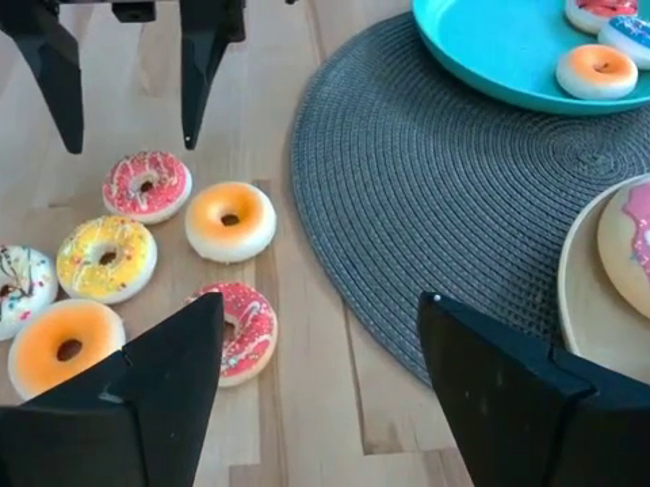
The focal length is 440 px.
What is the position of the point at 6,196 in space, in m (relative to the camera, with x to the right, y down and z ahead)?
(-0.190, -0.028, 0.246)

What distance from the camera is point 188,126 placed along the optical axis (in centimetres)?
22.0

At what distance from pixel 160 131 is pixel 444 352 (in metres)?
0.24

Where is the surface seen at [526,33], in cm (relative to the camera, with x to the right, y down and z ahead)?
(15.6, -16.5, 35.6)

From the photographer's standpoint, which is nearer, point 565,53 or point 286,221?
point 286,221

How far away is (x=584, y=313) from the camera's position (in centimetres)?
21.9

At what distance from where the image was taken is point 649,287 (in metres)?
0.21

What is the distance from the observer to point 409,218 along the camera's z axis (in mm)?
254

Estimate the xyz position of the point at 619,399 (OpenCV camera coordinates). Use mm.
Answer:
(40, 21, 64)

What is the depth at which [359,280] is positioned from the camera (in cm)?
23.1

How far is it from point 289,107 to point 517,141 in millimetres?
151

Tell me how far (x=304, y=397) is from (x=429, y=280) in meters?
0.09

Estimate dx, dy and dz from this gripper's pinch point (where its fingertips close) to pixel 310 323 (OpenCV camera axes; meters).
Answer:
(-0.009, 0.022, 0.109)

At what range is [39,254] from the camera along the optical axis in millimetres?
210

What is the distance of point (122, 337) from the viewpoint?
0.636ft

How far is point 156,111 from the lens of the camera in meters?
0.29

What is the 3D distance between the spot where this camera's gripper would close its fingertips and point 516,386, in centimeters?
4.6

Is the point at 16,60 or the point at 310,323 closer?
the point at 310,323

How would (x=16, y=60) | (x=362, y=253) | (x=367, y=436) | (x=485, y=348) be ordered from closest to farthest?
(x=485, y=348) < (x=367, y=436) < (x=362, y=253) < (x=16, y=60)

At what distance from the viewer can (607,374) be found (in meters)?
0.07

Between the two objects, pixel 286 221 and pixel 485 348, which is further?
pixel 286 221

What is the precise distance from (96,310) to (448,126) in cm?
23.7

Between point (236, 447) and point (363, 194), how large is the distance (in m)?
0.15

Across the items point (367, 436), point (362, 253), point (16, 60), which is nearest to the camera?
point (367, 436)

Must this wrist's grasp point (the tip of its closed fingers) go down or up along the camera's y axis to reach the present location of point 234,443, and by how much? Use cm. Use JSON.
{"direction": "down", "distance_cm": 6.8}

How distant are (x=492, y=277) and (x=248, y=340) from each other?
131 mm

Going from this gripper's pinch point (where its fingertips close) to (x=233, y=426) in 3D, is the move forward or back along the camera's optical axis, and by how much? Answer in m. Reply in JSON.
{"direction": "forward", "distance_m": 0.080}
